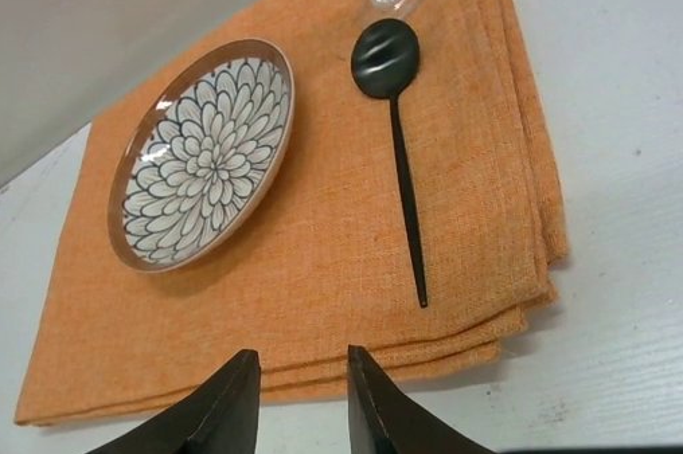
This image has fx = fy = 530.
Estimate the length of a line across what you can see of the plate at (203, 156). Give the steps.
Real size ≈ 19.8 cm
Opposite edges: (128, 265), (277, 50)
Apparent size = √((277 − 128)² + (265 − 50)²) = 262 px
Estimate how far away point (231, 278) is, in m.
0.375
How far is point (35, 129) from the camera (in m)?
0.710
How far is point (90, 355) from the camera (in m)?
0.444
